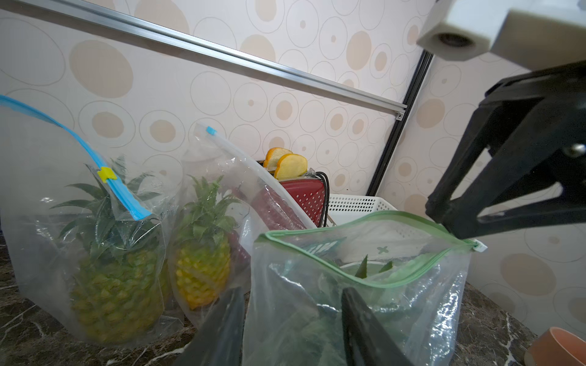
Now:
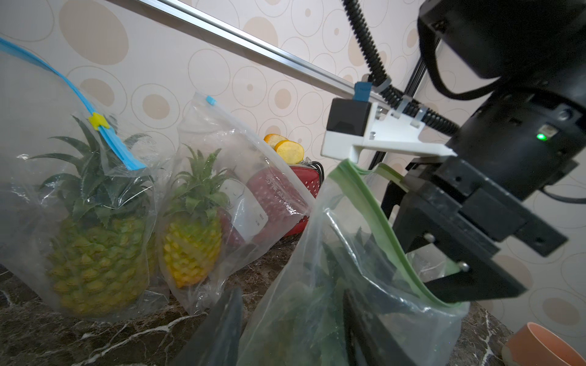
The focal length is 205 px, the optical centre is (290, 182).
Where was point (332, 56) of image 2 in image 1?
[331, 63]
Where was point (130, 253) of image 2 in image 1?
[144, 283]
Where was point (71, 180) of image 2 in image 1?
[87, 224]
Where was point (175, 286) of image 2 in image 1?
[189, 308]
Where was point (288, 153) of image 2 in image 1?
[292, 166]
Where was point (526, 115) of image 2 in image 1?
moved
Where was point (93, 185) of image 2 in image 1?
[106, 228]
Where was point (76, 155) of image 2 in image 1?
[90, 199]
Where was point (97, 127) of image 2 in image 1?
[105, 180]
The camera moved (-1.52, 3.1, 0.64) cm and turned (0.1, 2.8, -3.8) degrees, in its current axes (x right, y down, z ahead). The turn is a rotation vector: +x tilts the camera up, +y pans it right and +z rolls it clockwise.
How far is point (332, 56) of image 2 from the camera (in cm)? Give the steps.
In image 1: (331, 63)
Lens distortion: small, but non-square pixels can throw off triangulation
Depth by eye ≈ 67.1 cm
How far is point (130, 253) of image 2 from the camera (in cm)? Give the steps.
In image 1: (144, 283)
Lens distortion: small, but non-square pixels can throw off triangulation
Depth by eye ≈ 26.1 cm
